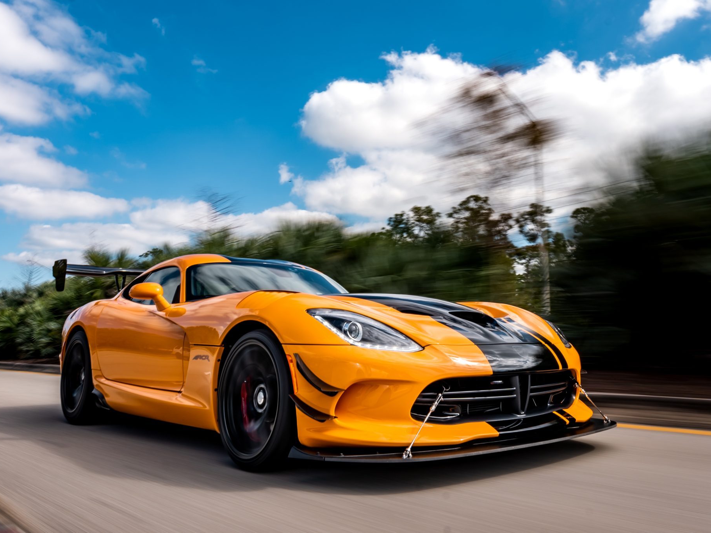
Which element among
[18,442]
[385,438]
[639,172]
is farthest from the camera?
[639,172]

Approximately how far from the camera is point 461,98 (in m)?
9.87

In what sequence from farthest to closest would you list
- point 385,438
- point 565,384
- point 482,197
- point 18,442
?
point 482,197, point 18,442, point 565,384, point 385,438

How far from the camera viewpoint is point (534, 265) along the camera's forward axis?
820 centimetres

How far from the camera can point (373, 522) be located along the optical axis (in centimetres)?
277

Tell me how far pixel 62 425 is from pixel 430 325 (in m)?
3.69

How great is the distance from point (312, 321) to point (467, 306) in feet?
4.42

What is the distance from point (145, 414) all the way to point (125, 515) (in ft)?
6.00

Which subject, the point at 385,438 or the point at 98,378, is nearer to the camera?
the point at 385,438

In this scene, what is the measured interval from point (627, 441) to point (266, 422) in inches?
93.4

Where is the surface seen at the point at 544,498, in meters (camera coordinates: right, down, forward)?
(0.84, 1.03, 3.04)

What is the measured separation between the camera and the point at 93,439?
4996mm

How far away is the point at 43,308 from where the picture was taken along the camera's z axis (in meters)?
17.2

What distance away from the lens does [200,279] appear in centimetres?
482

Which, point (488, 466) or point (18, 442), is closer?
point (488, 466)

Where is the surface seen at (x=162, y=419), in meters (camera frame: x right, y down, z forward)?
(-1.27, 1.00, 4.53)

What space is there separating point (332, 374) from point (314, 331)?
10.7 inches

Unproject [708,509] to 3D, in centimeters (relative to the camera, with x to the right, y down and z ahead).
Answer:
(147, 102, 285)

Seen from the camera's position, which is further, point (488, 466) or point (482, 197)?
point (482, 197)

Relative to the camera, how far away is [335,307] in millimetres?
3685

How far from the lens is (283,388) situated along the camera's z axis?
3515 mm

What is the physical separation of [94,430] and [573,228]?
17.2ft

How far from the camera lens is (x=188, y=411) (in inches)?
165
